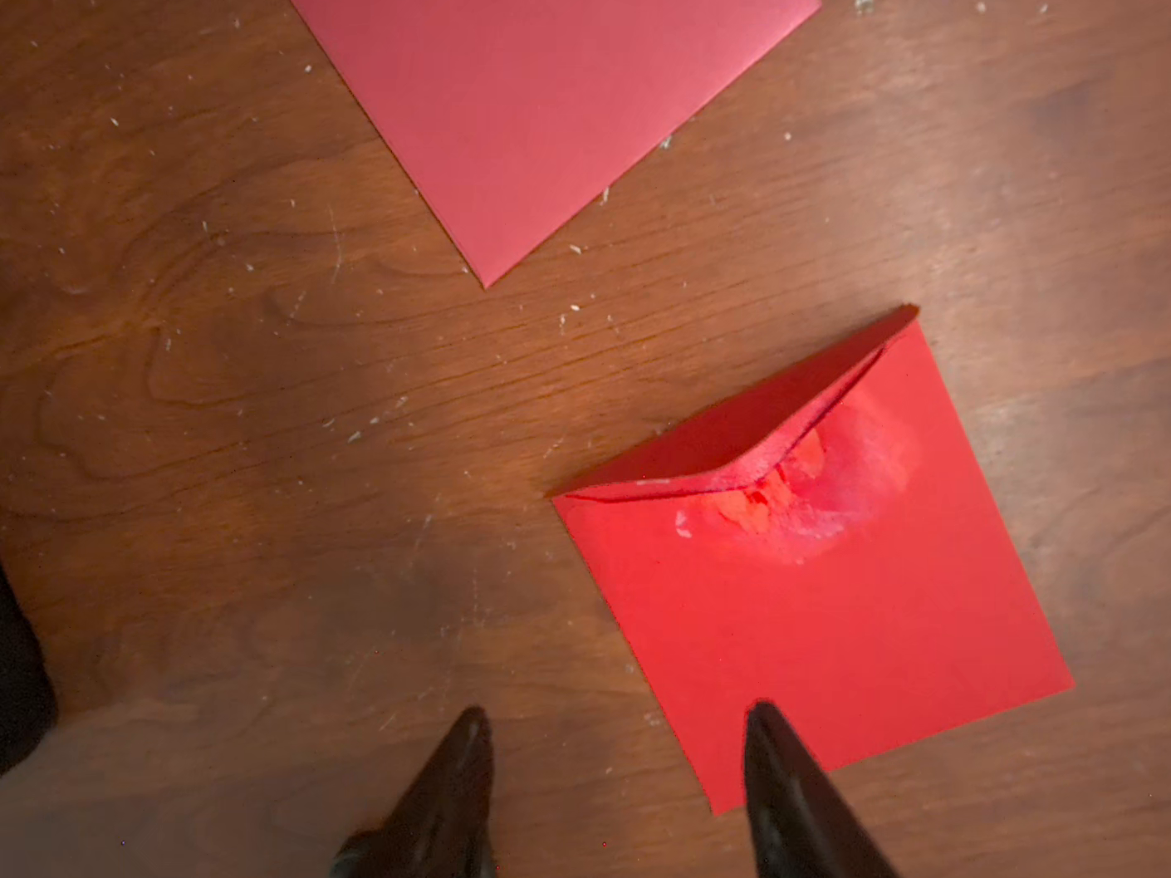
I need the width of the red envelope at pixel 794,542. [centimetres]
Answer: 11.4 centimetres
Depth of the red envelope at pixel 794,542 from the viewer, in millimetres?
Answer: 166 millimetres
